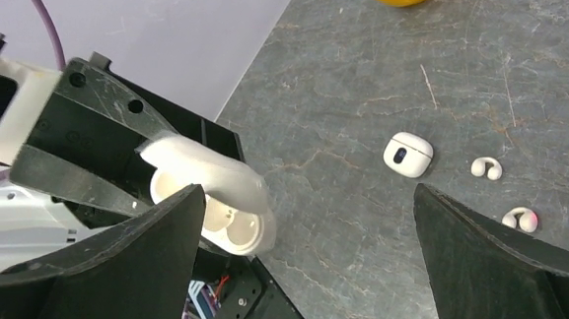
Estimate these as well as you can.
**Question:** How far does the hand have to reach forward to get level with the white earbud at (529, 222)?
**Answer:** 3.0 inches.

**Question:** Relative to the gripper, how far over to the left or right is the white earbud at (529, 222)?
**Answer:** Right by 7.4 inches.

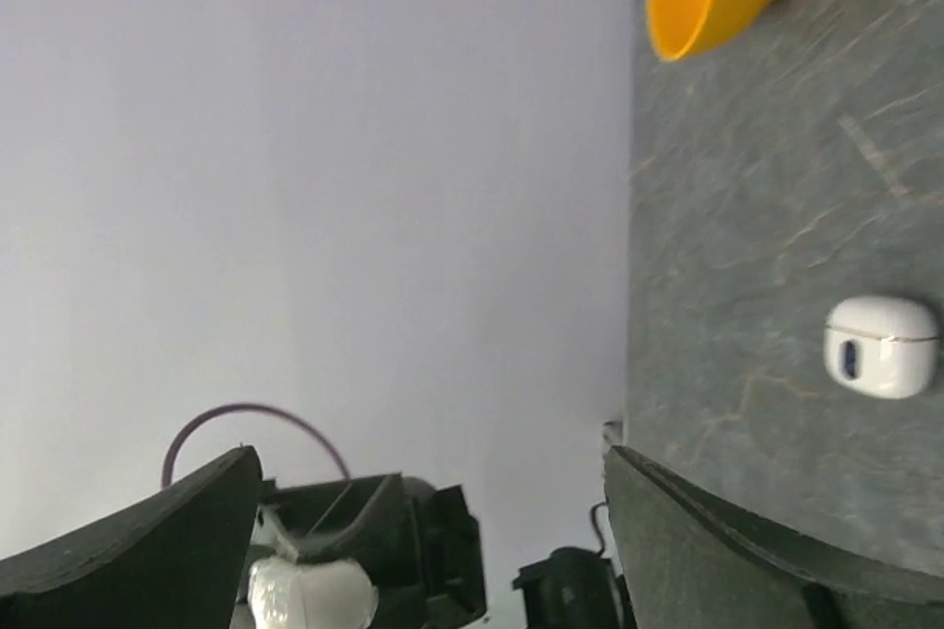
**Question:** How far does the hand have to reach forward to get level with the white charging case at (883, 351)?
**Answer:** 3.7 inches.

**Question:** Relative to the gripper, how far over to the left or right is the white charging case at (883, 351)?
**Answer:** Right by 7.7 inches.

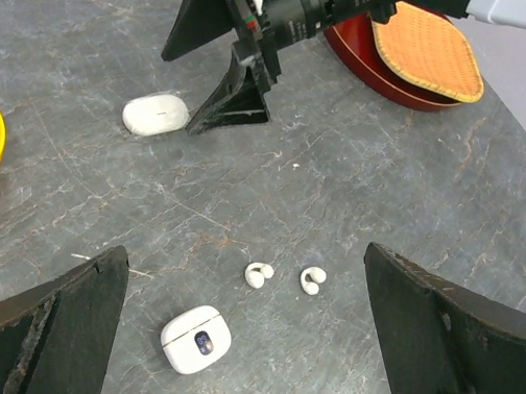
**Question:** How far does the hand have to reach forward to get level with the white charging case at (197, 337)?
**Answer:** 1.7 inches.

**Question:** Relative to the gripper, how far over to the left or right is the small white earbud at (258, 271)?
**Answer:** Right by 0.3 inches.

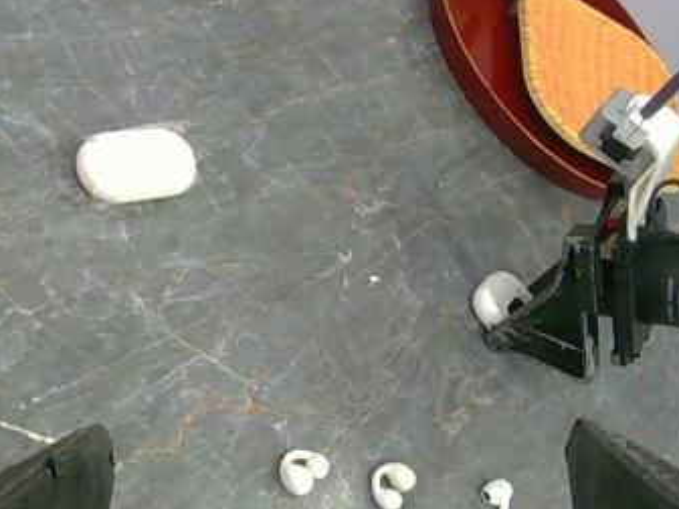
**Question:** How far does the hand have to reach forward to get level with the small white earbud at (391, 479)?
**Answer:** 5.7 inches.

**Question:** Relative to the gripper, how far over to the left or right is the small white earbud at (391, 479)?
**Answer:** Right by 1.1 inches.

